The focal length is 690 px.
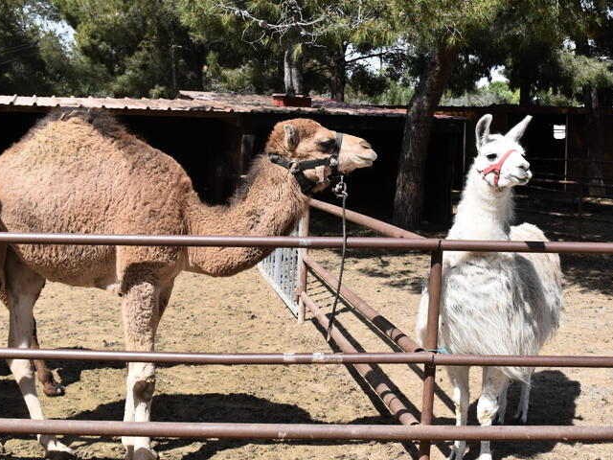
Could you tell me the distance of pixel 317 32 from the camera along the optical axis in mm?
9180

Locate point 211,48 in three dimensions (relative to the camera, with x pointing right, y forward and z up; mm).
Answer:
(-3585, 26019, 6836)

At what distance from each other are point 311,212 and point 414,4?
8.17 meters

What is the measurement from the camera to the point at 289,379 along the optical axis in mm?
5445

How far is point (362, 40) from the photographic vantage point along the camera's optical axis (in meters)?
8.15

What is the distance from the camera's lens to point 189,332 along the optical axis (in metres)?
6.73

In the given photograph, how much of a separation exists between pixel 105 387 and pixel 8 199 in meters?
1.85

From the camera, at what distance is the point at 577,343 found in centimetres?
642

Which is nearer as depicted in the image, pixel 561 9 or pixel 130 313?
pixel 130 313

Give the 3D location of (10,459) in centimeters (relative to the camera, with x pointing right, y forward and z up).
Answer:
(-172, 404, -133)

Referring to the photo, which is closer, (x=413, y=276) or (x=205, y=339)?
(x=205, y=339)

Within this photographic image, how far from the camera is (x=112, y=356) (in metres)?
2.74

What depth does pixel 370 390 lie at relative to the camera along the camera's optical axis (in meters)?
5.21

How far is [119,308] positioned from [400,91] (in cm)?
4235

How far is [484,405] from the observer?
3806 mm

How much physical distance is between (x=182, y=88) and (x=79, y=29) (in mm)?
4414

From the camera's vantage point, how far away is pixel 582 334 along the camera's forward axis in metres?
6.72

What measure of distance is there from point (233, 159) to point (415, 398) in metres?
9.77

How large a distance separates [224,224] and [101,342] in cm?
315

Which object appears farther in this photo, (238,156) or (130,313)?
(238,156)

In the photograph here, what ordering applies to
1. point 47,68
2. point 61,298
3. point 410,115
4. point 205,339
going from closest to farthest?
point 205,339 → point 61,298 → point 410,115 → point 47,68

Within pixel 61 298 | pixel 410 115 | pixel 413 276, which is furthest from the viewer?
pixel 410 115

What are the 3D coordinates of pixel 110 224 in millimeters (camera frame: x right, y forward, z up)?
(-1073, 3804, 29)
